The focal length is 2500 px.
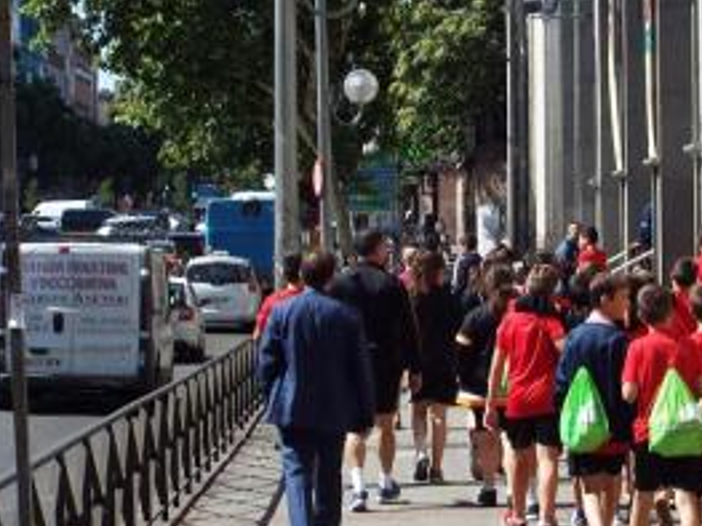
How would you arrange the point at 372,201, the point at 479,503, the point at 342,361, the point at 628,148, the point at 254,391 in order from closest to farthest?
the point at 342,361 < the point at 479,503 < the point at 254,391 < the point at 628,148 < the point at 372,201

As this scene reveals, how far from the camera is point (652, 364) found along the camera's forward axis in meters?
12.6

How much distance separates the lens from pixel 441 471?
20025 mm

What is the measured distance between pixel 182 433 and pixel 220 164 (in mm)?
49280

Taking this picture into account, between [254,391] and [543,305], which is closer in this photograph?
[543,305]

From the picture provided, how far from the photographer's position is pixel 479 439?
18.1 metres

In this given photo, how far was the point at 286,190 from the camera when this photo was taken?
86.7ft

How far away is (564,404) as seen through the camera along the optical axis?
45.4 feet

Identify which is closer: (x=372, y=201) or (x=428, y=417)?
(x=428, y=417)

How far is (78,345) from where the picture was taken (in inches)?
1194

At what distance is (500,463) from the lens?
18595mm

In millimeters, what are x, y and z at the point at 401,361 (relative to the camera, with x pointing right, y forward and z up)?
(345, 17036, -671)

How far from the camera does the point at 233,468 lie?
21.2 metres

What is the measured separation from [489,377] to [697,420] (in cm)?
426

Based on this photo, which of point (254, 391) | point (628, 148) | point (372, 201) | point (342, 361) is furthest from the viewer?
point (372, 201)

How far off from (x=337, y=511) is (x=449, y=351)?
4807 mm

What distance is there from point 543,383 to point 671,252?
52.1 ft

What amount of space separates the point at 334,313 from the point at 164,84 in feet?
162

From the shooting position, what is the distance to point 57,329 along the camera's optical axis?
30359mm

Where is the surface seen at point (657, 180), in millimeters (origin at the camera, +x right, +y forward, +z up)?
(3775, 30665, 1017)

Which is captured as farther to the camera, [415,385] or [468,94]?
[468,94]

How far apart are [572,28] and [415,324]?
29.9m

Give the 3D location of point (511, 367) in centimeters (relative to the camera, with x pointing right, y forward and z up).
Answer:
(99, 1542, -64)
